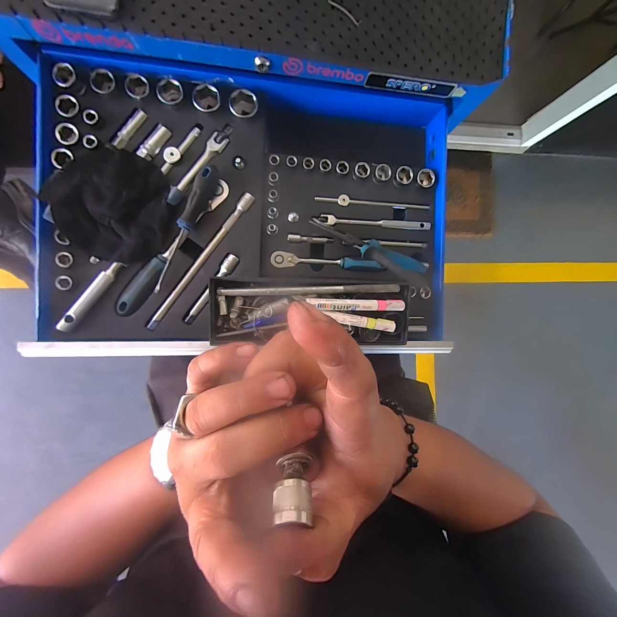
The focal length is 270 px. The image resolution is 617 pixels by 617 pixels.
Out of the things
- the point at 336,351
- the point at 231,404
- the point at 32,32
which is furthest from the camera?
the point at 32,32

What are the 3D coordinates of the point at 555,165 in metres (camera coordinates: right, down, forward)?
(1.377, -0.794, 1.488)

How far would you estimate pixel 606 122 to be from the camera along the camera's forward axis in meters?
1.193

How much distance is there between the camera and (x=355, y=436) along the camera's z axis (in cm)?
12.5

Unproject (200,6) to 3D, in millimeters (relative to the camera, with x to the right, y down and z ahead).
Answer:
(-128, -356, 315)

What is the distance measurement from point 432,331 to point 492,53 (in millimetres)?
399

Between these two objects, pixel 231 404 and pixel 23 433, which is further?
pixel 23 433

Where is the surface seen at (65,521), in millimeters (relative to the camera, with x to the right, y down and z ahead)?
(-210, 184, 230)

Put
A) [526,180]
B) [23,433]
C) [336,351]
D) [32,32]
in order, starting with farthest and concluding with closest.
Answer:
[526,180] → [23,433] → [32,32] → [336,351]

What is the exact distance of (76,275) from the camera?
372 mm

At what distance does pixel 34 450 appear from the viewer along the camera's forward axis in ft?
4.037

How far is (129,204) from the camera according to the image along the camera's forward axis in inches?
14.62

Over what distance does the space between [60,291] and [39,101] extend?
0.249 meters

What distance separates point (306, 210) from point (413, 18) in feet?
0.913

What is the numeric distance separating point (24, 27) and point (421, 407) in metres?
0.722

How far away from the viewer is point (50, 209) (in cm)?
34.8

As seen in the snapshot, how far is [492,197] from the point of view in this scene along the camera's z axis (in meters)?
1.353

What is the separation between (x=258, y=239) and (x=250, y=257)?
0.098 feet

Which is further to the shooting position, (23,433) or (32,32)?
(23,433)

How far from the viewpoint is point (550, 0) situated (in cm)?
126.0

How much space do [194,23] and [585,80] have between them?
5.471 ft

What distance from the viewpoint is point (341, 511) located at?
12.9 centimetres
